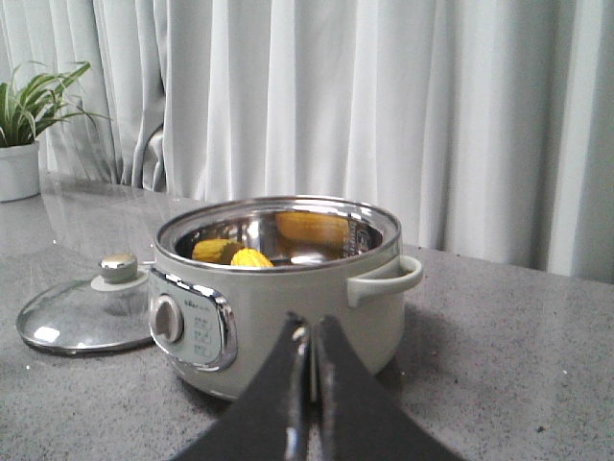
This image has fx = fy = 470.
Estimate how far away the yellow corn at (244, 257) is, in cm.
49.7
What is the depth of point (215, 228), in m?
0.52
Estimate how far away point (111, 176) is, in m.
1.34
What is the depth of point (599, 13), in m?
0.58
